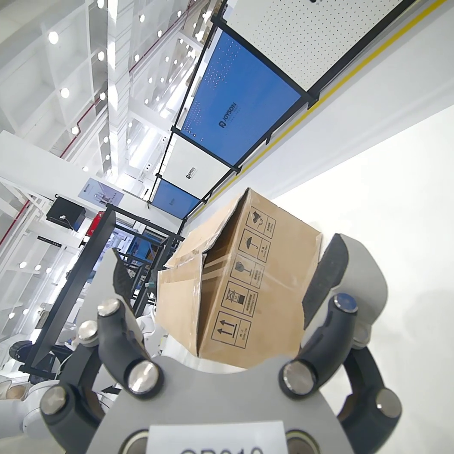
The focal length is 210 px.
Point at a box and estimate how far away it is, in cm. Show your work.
Pixel: (231, 287)
Edge pixels: (219, 361), (253, 191)
Apparent size = √((253 − 219)² + (361 − 191)²) = 173 px
Physical size ≈ 22.6 cm
Depth = focal length × physical size / apparent size = 210 × 22.6 / 173 = 27.4 cm
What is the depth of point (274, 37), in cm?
173.1
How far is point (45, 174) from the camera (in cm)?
343.7
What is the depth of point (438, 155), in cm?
23.8
